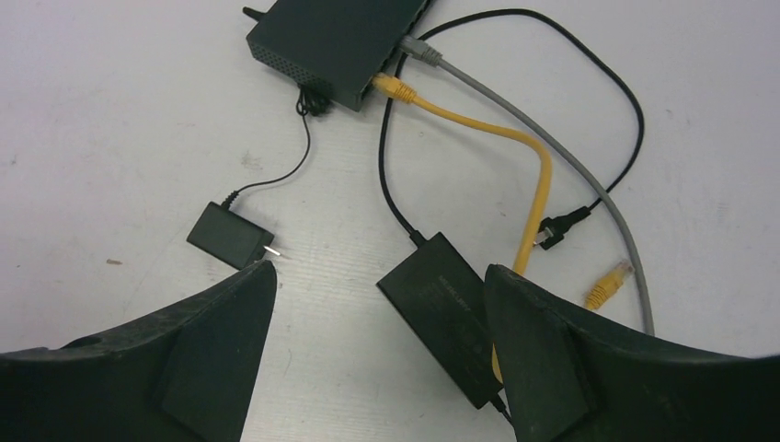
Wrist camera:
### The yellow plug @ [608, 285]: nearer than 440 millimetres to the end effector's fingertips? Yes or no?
Yes

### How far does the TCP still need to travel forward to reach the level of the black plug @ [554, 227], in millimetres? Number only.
101

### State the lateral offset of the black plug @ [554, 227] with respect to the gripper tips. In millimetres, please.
right 126

